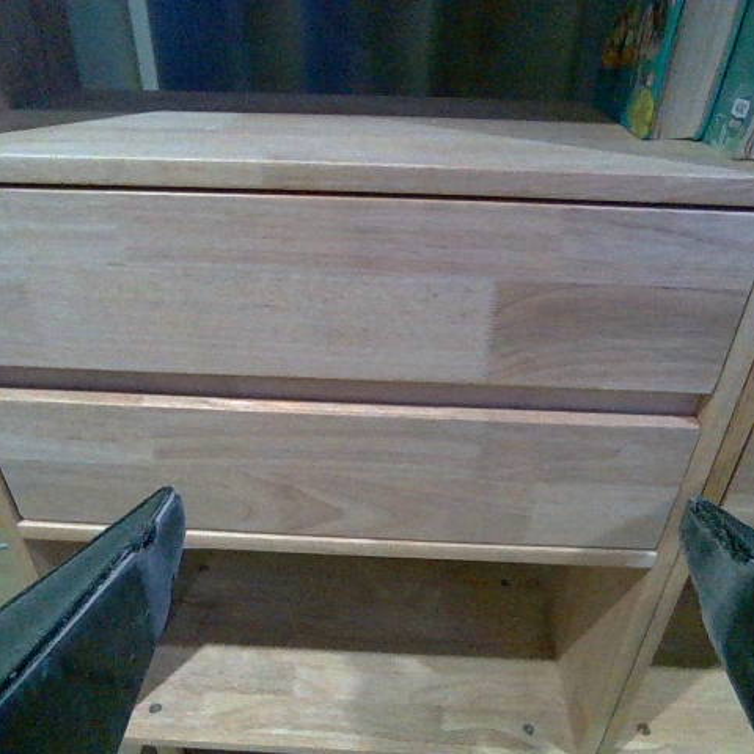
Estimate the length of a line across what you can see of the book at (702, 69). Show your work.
Actual size ≈ 3.6 cm
Edge pixels: (669, 61), (723, 74)
Size in the image = √((723 - 669)² + (74 - 61)²) = 56 px
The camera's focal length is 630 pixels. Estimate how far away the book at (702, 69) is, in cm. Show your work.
Distance from the camera = focal length · actual size / size in the image = 630 · 3.6 / 56 = 40.5 cm
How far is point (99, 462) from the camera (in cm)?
51.1
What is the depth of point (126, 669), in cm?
8.4
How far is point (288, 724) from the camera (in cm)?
68.6
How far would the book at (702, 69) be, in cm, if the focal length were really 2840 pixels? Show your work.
Distance from the camera = focal length · actual size / size in the image = 2840 · 3.6 / 56 = 182.6 cm
